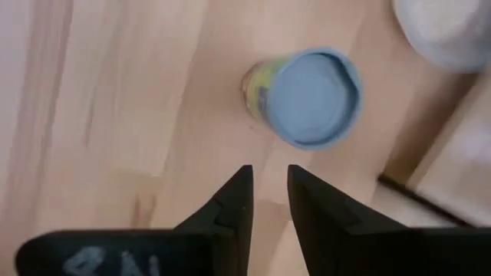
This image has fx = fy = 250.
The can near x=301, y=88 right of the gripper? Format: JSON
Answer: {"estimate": true}
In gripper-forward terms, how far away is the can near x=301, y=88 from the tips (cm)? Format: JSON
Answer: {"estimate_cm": 6.1}
